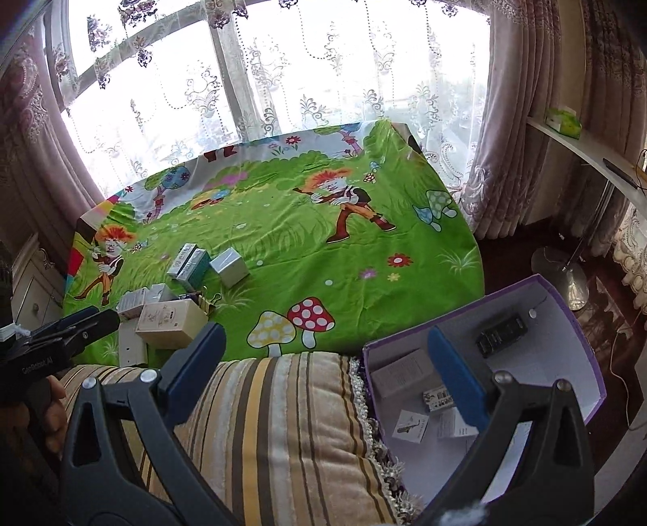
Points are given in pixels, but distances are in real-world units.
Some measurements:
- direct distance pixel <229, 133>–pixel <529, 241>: 154.3 cm.
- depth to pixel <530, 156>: 72.1 cm.
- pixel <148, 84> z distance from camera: 49.1 cm.
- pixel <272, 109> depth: 66.2 cm.
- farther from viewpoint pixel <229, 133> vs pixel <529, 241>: Pixel <529, 241>.
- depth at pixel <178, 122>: 63.6 cm.
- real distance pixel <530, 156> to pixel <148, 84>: 143.3 cm.
